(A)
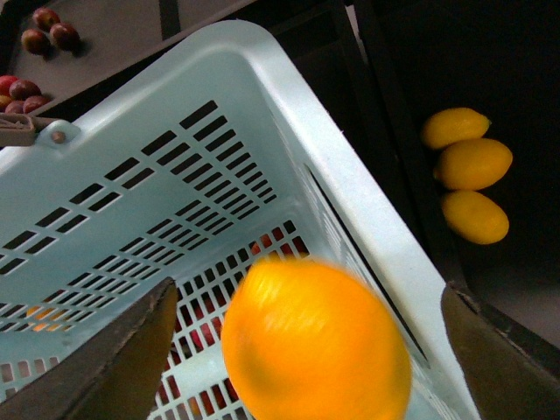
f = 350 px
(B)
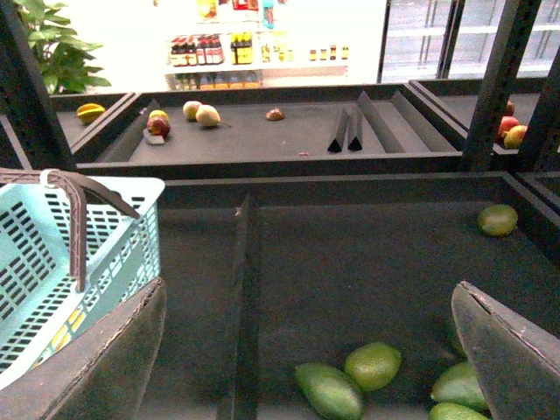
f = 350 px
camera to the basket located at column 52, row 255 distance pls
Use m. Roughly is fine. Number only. 0.66
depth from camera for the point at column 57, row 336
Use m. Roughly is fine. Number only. 0.33
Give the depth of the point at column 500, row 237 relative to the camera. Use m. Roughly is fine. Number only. 0.74
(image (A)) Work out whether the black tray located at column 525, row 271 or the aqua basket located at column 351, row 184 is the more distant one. black tray
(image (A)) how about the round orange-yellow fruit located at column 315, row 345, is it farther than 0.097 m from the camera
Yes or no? Yes.
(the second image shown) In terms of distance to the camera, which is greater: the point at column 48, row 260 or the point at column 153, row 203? point at column 48, row 260
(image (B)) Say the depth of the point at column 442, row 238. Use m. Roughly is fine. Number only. 0.74
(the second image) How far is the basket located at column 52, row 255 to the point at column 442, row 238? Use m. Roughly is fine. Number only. 0.79
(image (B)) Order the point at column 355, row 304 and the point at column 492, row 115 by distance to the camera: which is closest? point at column 355, row 304
